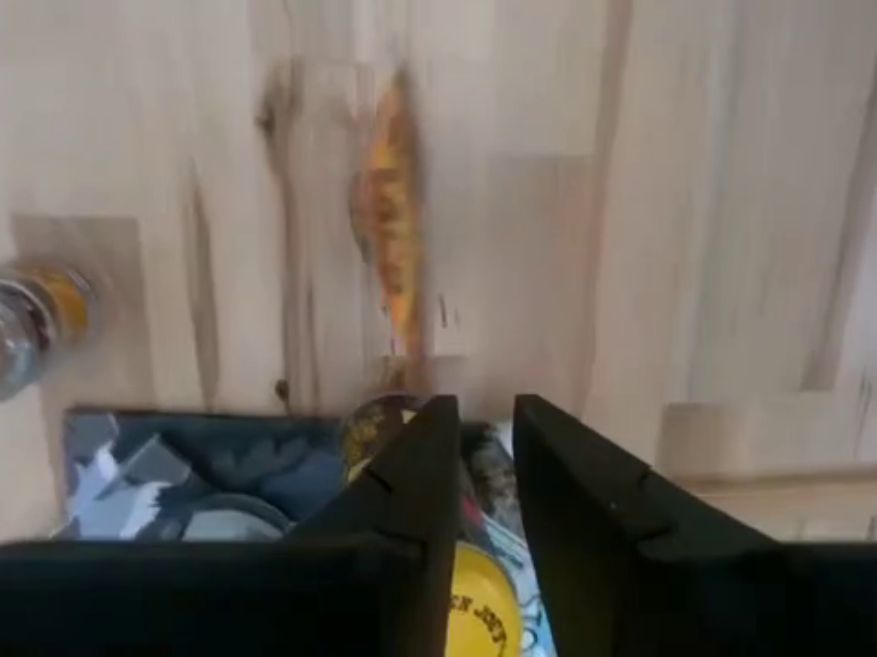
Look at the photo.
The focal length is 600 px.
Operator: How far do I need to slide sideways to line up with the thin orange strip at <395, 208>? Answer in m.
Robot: 0.024 m left.
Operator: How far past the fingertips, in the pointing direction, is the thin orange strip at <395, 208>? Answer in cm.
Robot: 13.7 cm.
